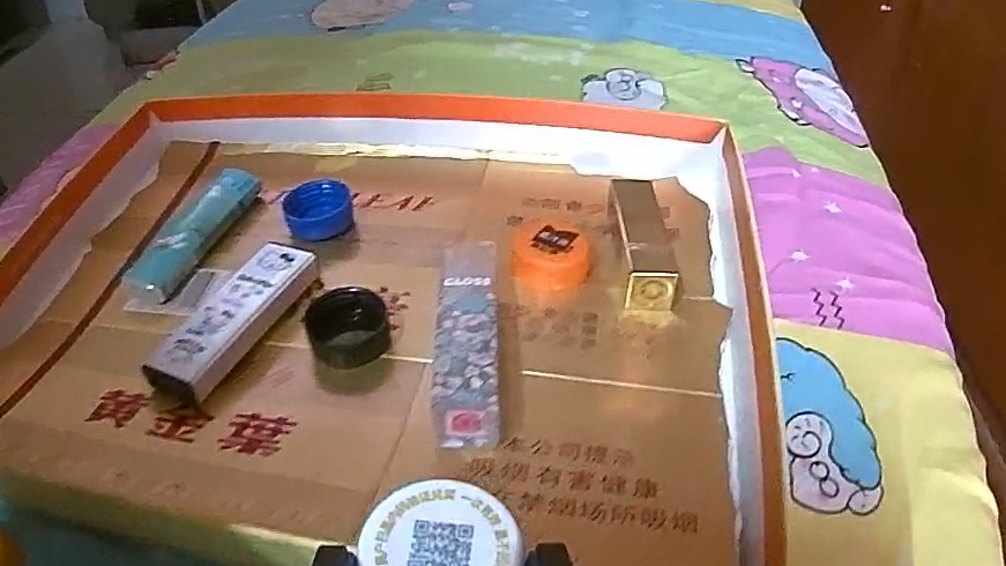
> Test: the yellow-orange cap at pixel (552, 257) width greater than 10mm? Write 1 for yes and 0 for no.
1
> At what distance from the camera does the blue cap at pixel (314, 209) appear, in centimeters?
Seen from the camera, the blue cap at pixel (314, 209) lies at a depth of 30.1cm.
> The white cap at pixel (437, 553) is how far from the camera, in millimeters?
From the lens, the white cap at pixel (437, 553) is about 119mm away.
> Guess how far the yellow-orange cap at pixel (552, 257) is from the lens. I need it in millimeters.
From the viewpoint of this photo, the yellow-orange cap at pixel (552, 257) is 258mm away.
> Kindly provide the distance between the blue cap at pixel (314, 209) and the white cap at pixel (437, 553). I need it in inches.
The distance separating the blue cap at pixel (314, 209) and the white cap at pixel (437, 553) is roughly 8.6in.
